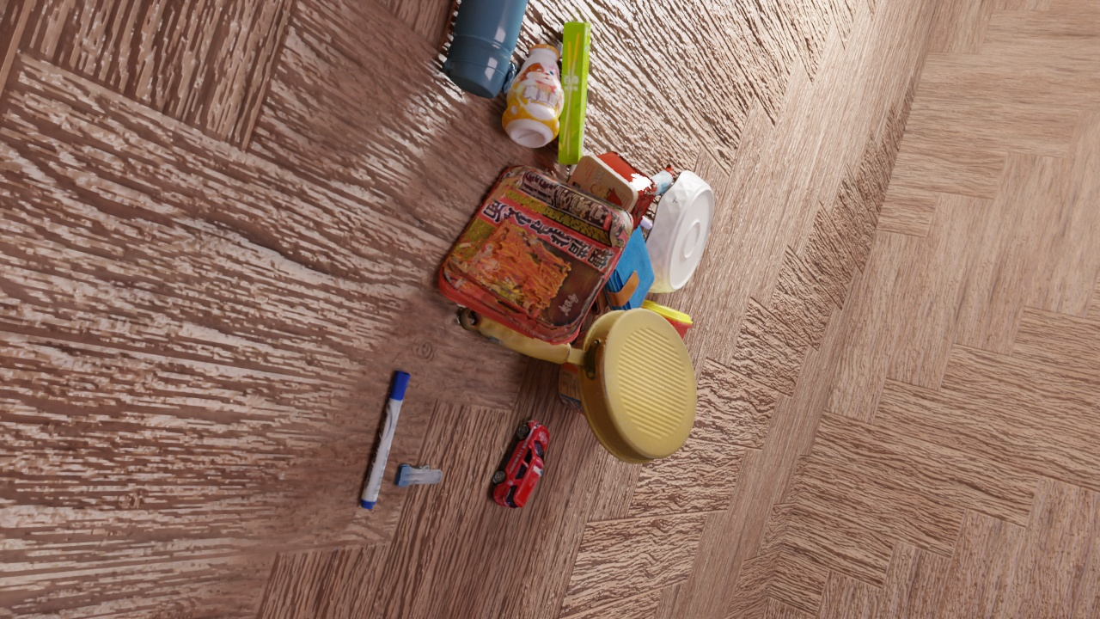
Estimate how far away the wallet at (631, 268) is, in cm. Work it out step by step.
Edge pixels: (644, 238), (608, 308)
Real size ≈ 11.0 cm
Apparent size = √((644 - 608)² + (308 - 238)²) = 79 px
Focal length ≈ 790 px
Depth = focal length · real size / apparent size = 790 · 11.0 / 79 = 110.0 cm
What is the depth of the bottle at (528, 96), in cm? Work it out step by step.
Edge pixels: (546, 44), (526, 147)
Real size ≈ 11.5 cm
Apparent size = √((546 - 526)² + (147 - 44)²) = 105 px
Depth = focal length · real size / apparent size = 790 · 11.5 / 105 = 86.5 cm
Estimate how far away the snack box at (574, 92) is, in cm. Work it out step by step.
Edge pixels: (576, 21), (571, 164)
Real size ≈ 16.8 cm
Apparent size = √((576 - 571)² + (164 - 21)²) = 143 px
Depth = focal length · real size / apparent size = 790 · 16.8 / 143 = 92.8 cm
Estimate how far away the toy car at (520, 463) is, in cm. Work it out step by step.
Edge pixels: (543, 424), (502, 506)
Real size ≈ 12.1 cm
Apparent size = √((543 - 502)² + (506 - 424)²) = 92 px
Depth = focal length · real size / apparent size = 790 · 12.1 / 92 = 103.9 cm
